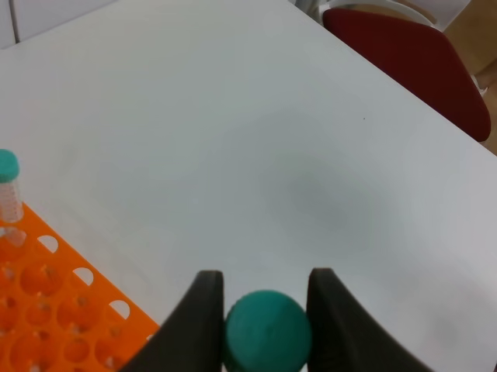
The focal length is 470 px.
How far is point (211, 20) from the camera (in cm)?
60.1
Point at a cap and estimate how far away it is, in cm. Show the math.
Position in the image: (268, 337)
Edges: (224, 331), (311, 331)
Apparent span = 311 - 224 = 87 px
Actual span ≈ 2.0 cm
Distance = focal length * actual span / apparent span = 470 * 2.0 / 87 = 10.8 cm
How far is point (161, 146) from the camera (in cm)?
46.8
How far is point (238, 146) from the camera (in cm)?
50.0
